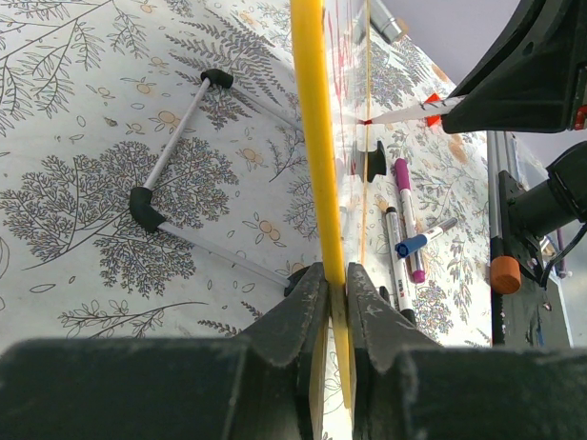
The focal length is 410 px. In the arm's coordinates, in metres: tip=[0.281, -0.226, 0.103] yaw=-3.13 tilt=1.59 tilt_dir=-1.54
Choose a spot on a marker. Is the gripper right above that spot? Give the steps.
Marker: pixel (403, 176)
Spot straight below the gripper: (224, 358)
Gap right in the picture ≈ 0.142 m
Gap up in the picture ≈ 0.220 m
Picture right, in the arm's axes = (cos(yaw), sin(yaw)) = (cos(-3.13), sin(-3.13)) = (-1.000, -0.012)
Picture up, in the arm's axes = (-sin(yaw), cos(yaw)) = (0.012, -1.000)
Move = gap right × picture right + gap up × picture up = 0.142 × (-1.000, -0.012) + 0.220 × (0.012, -1.000) = (-0.139, -0.222) m
Goal = tip + move = (0.281, -0.226) + (-0.139, -0.222) = (0.142, -0.448) m
Distance to move = √((-0.139)² + (-0.222)²) = 0.262 m
Lined up (within 0.02 m)? 0.262 ≥ 0.02, so no
